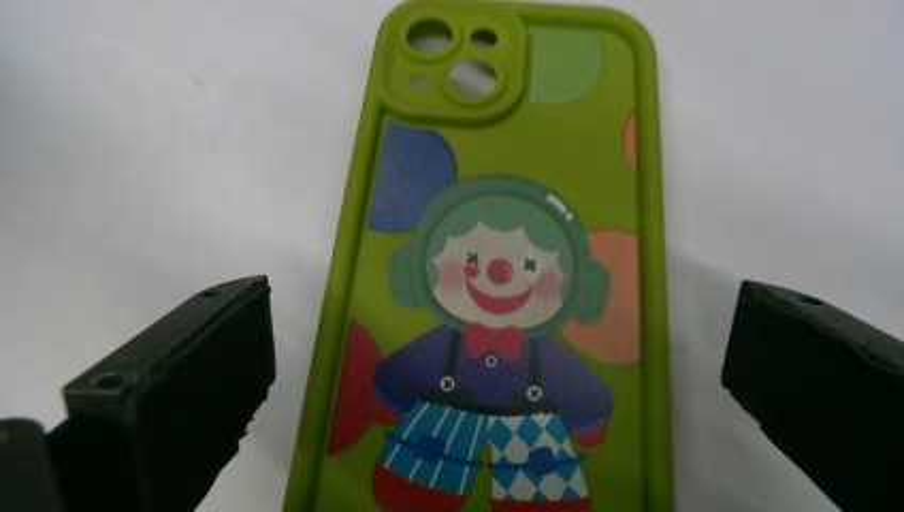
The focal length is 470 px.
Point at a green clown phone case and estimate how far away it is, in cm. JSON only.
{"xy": [487, 406], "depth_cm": 9.6}
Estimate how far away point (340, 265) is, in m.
0.107
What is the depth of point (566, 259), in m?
0.105
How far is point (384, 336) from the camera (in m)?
0.101
